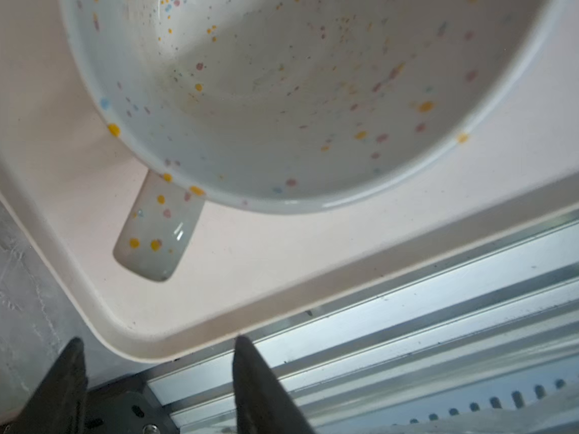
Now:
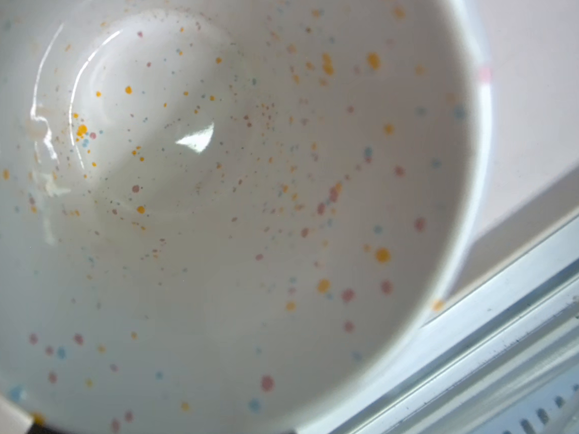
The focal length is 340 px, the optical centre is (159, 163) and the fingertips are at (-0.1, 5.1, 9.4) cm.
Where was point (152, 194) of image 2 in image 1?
[213, 76]
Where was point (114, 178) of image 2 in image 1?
[184, 49]
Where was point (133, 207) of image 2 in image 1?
[192, 83]
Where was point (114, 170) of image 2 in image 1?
[186, 42]
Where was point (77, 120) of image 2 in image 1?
out of view
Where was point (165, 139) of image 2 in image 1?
[241, 26]
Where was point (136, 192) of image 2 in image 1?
[199, 69]
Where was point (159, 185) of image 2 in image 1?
[222, 70]
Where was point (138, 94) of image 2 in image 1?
out of view
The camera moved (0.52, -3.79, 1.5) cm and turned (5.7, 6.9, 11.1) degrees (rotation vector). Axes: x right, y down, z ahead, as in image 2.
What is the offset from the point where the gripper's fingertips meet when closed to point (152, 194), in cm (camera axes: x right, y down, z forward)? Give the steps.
Match in image 1: (213, 76)
Lens distortion: small, but non-square pixels can throw off triangulation
Estimated depth ≈ 13.6 cm
Right of the camera = (x − centre x) × depth / focal length = (152 − 159) × 13.6 / 340 = -0.3 cm
Down from the camera = (y − centre y) × depth / focal length = (194 − 163) × 13.6 / 340 = 1.2 cm
From the fingertips = (right, down, depth) − fingertips = (-0.3, 1.2, 13.6) − (-0.1, 5.1, 9.4) = (-0.2, -3.9, 4.2) cm
If I closed now, would that point be between the fingertips? no
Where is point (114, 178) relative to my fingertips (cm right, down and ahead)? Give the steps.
Match in image 1: (184, 49)
Lens distortion: small, but non-square pixels can throw off triangulation
Estimated depth ≈ 13.5 cm
Right of the camera = (x − centre x) × depth / focal length = (114 − 159) × 13.5 / 340 = -1.8 cm
Down from the camera = (y − centre y) × depth / focal length = (178 − 163) × 13.5 / 340 = 0.6 cm
From the fingertips = (right, down, depth) − fingertips = (-1.8, 0.6, 13.5) − (-0.1, 5.1, 9.4) = (-1.7, -4.5, 4.1) cm
If I closed now, would that point be between the fingertips? no
